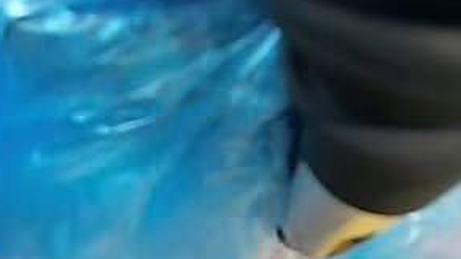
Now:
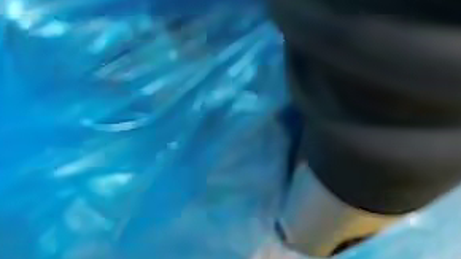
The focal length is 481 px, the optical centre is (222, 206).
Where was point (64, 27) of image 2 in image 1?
moved
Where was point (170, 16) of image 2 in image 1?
moved
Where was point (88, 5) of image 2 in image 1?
moved
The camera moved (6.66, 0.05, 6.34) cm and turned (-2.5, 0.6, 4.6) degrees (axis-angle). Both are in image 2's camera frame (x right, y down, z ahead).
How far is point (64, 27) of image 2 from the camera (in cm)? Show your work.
In image 1: it moved, so can't triangulate
Depth ≈ 7.9 cm
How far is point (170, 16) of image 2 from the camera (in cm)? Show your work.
In image 1: it moved, so can't triangulate
Depth ≈ 7.8 cm
